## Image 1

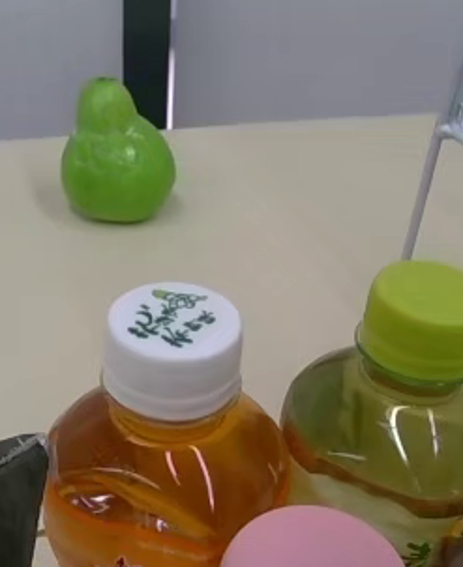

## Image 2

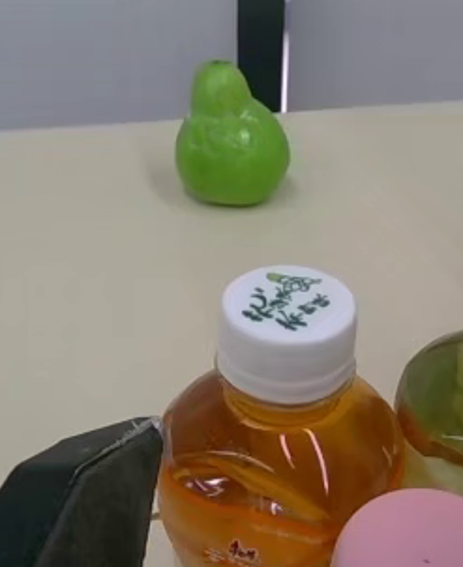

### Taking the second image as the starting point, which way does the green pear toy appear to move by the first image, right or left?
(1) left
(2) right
1

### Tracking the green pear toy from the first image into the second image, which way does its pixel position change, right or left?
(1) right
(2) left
1

